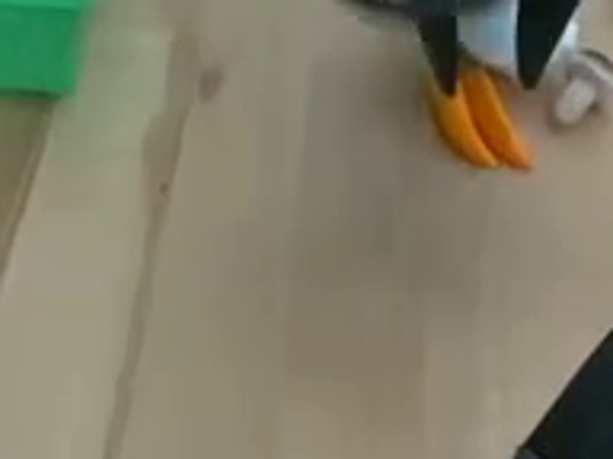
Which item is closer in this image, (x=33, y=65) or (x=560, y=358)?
(x=560, y=358)

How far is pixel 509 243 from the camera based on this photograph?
401 millimetres

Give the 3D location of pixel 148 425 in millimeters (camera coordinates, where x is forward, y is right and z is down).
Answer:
(349, -47, 61)

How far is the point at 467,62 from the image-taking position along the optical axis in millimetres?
442

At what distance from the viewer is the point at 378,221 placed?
0.41m

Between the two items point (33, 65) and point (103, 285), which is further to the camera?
point (33, 65)

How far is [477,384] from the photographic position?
1.185 ft

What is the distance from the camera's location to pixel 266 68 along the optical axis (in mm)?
455

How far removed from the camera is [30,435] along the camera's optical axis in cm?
34.7

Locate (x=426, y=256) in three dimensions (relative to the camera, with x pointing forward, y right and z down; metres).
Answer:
(0.396, 0.046, 0.010)

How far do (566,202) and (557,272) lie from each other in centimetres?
3.7

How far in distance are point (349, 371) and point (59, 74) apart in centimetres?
16.3

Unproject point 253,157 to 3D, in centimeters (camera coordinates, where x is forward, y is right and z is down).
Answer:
(42.1, -1.8, -2.8)

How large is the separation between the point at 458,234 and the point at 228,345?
0.320 ft

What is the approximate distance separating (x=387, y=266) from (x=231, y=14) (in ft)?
0.49

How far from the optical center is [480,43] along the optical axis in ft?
1.41

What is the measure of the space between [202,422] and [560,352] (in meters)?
0.12

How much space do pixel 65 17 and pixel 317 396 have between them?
16.2 centimetres

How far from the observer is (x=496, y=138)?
1.399 feet

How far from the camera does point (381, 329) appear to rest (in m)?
0.37

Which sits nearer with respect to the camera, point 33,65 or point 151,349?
point 151,349
